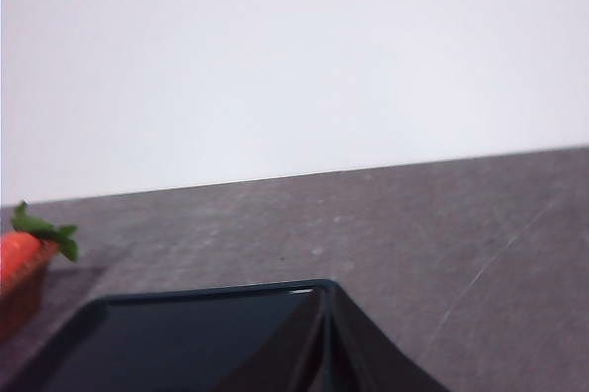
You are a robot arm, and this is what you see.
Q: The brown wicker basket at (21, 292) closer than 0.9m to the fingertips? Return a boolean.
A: true
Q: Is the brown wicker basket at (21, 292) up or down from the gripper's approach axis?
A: down
